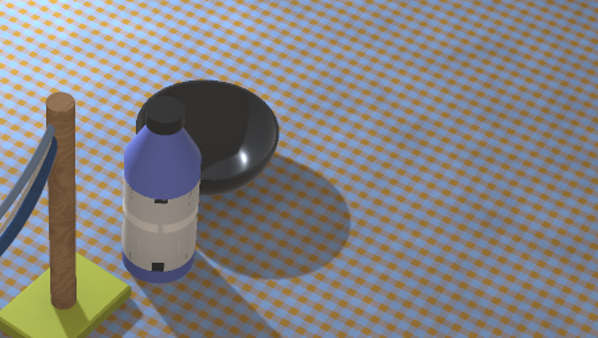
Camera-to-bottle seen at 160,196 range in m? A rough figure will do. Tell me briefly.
The camera is 1.3 m from the bottle seen at 160,196.
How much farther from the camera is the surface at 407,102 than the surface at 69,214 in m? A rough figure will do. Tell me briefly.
By about 0.3 m.
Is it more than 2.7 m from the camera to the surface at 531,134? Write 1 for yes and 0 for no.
0
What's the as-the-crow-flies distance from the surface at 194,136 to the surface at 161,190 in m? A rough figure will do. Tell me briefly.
0.2 m
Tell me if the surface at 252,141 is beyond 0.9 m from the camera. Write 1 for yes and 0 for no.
1
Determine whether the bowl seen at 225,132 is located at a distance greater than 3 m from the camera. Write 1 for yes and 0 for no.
0
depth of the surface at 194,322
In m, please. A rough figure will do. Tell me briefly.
I'd say 1.3 m.
